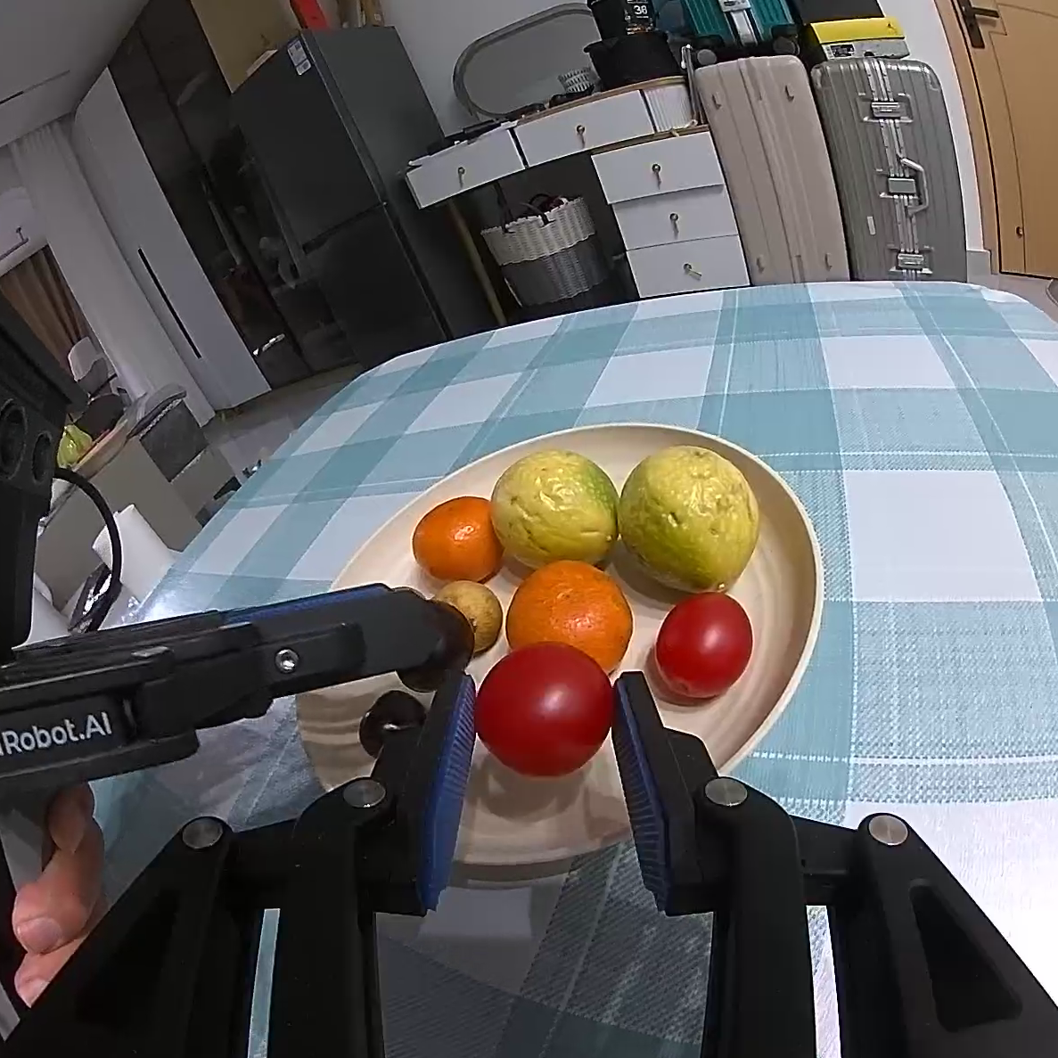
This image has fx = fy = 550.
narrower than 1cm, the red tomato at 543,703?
nope
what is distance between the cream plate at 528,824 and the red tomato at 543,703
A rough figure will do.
6cm
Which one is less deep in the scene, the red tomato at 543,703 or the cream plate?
the red tomato
